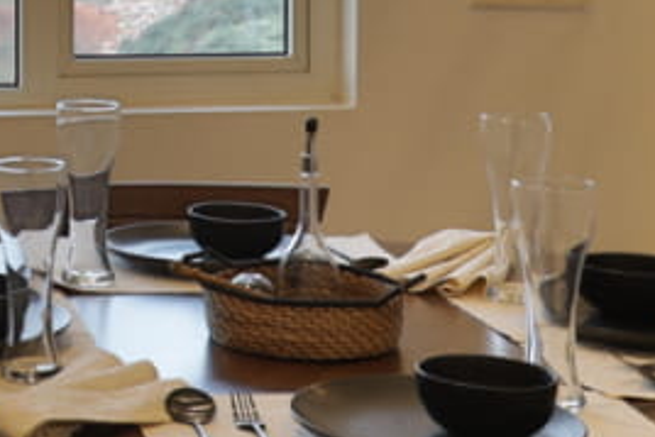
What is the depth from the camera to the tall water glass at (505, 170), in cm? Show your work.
Edge pixels: (507, 113), (507, 294)
Physical size across the view ≈ 17.7 cm
Size in pixels = 294 - 113 = 181 px
Focal length ≈ 2480 px
Depth = focal length * physical size / size in pixels = 2480 * 17.7 / 181 = 242.5 cm
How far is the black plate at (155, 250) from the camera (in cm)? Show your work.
Edge pixels: (108, 247), (199, 247)
Physical size across the view ≈ 11.3 cm
Size in pixels = 199 - 108 = 91 px
Depth = focal length * physical size / size in pixels = 2480 * 11.3 / 91 = 308.0 cm
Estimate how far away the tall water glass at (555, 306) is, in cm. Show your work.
Edge pixels: (576, 180), (563, 406)
Physical size across the view ≈ 20.0 cm
Size in pixels = sqrt((576 - 563)^2 + (406 - 180)^2) = 226 px
Depth = focal length * physical size / size in pixels = 2480 * 20.0 / 226 = 219.5 cm
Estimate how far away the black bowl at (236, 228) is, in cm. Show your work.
Edge pixels: (187, 225), (287, 225)
Physical size across the view ≈ 11.9 cm
Size in pixels = 287 - 187 = 100 px
Depth = focal length * physical size / size in pixels = 2480 * 11.9 / 100 = 295.1 cm
